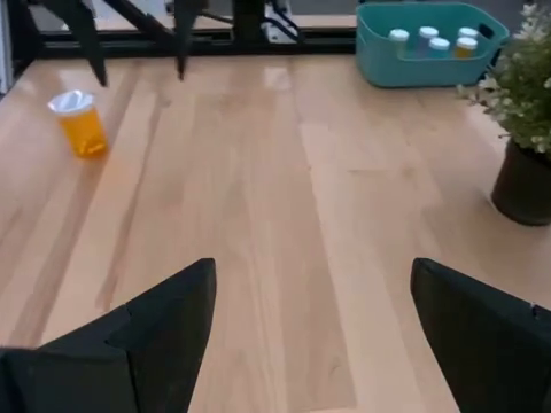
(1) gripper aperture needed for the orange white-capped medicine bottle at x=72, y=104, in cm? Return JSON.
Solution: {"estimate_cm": 4.1}
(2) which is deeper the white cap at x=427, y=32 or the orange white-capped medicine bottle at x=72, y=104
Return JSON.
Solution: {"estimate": "white cap"}
